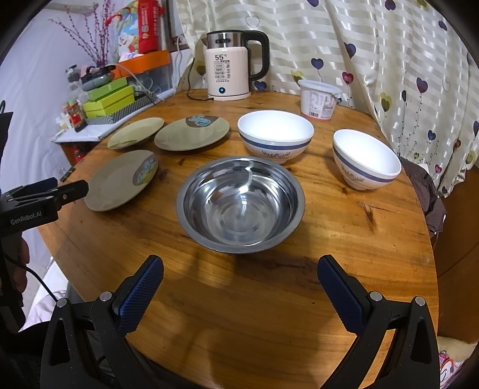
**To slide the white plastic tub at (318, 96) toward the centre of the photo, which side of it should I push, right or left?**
Right

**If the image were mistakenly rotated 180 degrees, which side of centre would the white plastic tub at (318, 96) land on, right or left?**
Left

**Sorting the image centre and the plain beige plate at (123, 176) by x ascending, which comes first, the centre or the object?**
The object

